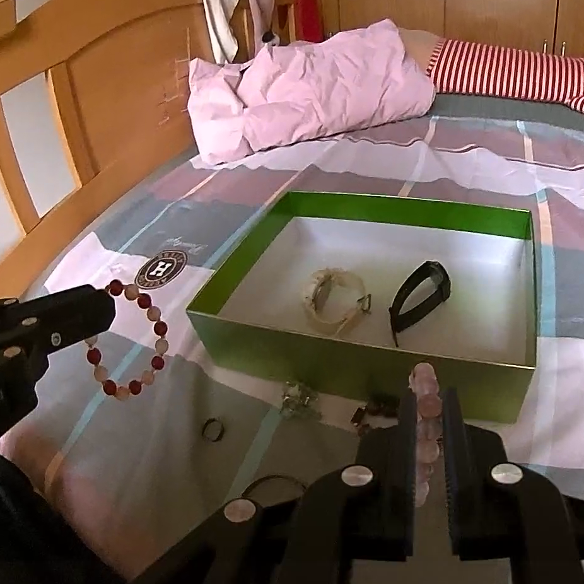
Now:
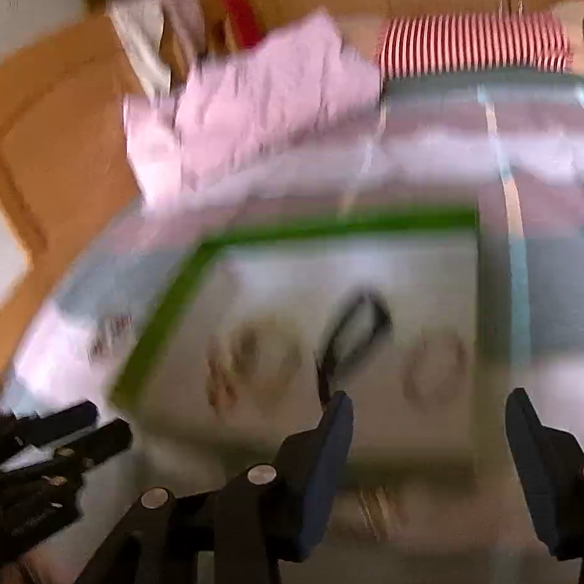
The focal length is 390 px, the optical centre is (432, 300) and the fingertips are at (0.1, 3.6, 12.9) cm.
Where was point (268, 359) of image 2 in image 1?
[342, 301]
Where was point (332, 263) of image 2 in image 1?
[399, 235]
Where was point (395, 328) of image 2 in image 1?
[453, 295]
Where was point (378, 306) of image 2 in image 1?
[439, 275]
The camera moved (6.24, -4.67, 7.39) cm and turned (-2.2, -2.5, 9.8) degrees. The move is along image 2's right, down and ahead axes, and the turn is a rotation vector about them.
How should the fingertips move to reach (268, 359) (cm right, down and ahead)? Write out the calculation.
Same point in image 1: (342, 301)
Lens distortion: too large to triangulate
Estimated depth ≈ 29.7 cm
Right of the camera ≈ -13.4 cm
Down from the camera ≈ 4.8 cm
From the fingertips = (right, down, depth) - fingertips = (-13.4, 4.8, 29.7) - (0.1, 3.6, 12.9) = (-13.5, 1.2, 16.8) cm
If I closed now, would that point be between the fingertips? no
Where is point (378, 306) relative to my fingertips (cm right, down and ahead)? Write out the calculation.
Same point in image 1: (439, 275)
Lens distortion: small
Without the rotation = (439, 275) rotated by (2.2, 2.5, -9.8) degrees = (450, 258)
Disparity in x = 450 - 378 = 72 px
Pixels from centre = 450 - 432 = 18 px
Depth = (focal length × move right - pixels from centre × move ahead) / disparity = (390 × 6.24 - 18 × 7.39) / 72 = (2433.6 - 133.02) / 72 = 2300.58 / 72 = 32.0 cm
Right of the camera = (x - centre x) × depth / focal length = (378 - 432) × 32.0 / 390 = -4.4 cm
Down from the camera = (y - centre y) × depth / focal length = (306 - 300) × 32.0 / 390 = 0.5 cm
From the fingertips = (right, down, depth) - fingertips = (-4.4, 0.5, 32.0) - (0.1, 3.6, 12.9) = (-4.5, -3.1, 19.1) cm
If I closed now, would that point be between the fingertips? no
